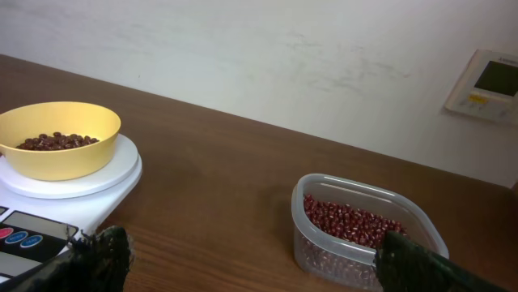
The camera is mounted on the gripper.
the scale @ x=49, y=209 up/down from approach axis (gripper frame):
down by 10 cm
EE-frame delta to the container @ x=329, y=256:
right by 7 cm, then down by 14 cm, then forward by 12 cm
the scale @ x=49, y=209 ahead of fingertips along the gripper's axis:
14 cm
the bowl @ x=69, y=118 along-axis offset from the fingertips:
25 cm
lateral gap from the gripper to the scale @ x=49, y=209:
left by 21 cm
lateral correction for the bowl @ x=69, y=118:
left
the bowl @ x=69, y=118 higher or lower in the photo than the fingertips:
higher
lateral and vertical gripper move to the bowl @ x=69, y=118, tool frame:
left by 24 cm, then down by 4 cm
